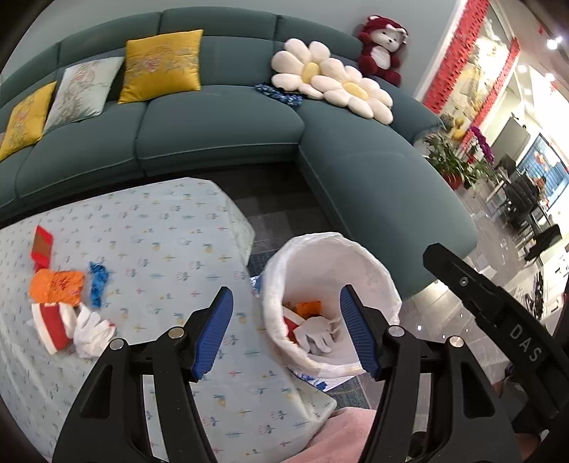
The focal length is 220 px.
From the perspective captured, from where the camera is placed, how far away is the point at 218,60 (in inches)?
35.24

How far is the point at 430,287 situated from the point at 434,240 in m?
0.615

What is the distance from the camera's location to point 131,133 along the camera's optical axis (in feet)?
2.032

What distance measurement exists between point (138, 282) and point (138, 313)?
0.173ft

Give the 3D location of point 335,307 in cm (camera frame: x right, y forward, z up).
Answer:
(12.9, 52.4, -19.4)

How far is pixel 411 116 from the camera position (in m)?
1.097

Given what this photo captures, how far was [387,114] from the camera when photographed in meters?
1.064

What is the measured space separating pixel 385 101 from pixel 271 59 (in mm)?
753

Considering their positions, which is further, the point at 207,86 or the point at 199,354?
the point at 207,86

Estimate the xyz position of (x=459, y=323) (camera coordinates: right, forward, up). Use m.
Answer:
(1.067, 0.932, -0.564)

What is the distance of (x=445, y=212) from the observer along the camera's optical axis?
2.328 feet

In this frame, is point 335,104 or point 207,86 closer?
point 207,86

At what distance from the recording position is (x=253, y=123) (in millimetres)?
797

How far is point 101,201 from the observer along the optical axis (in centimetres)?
36.2

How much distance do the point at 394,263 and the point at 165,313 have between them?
0.564 metres

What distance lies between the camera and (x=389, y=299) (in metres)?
0.375

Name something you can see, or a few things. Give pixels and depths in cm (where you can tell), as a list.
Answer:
- blue wrapper [97,283]
- orange wrapper [57,287]
- white-lined trash bin [373,271]: 41.4 cm
- plush bear [382,48]
- low table [171,242]: 35.7 cm
- red card [42,246]

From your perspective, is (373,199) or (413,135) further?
(413,135)
